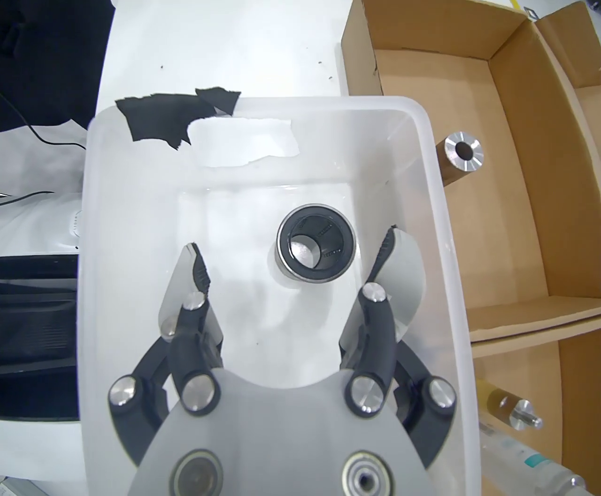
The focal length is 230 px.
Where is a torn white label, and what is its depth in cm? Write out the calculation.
Position in the image: (244, 140)
Edges: (191, 145), (294, 136)
Apparent size = sqrt((294 - 191)^2 + (145 - 136)^2) = 103 px
Real size: about 6.9 cm
Distance = focal length * real size / apparent size = 230 * 6.9 / 103 = 15.4 cm
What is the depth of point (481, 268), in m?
0.22
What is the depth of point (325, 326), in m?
0.20
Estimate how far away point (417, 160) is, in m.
0.13
